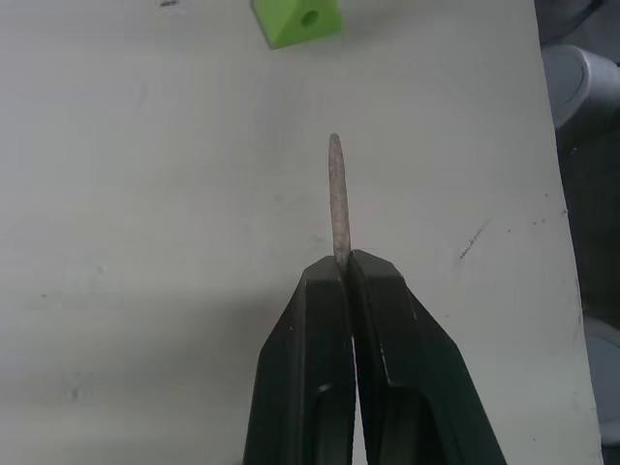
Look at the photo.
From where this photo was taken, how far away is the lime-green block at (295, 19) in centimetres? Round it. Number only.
15
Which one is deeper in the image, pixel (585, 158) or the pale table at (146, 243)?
pixel (585, 158)
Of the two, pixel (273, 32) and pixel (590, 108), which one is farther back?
pixel (590, 108)
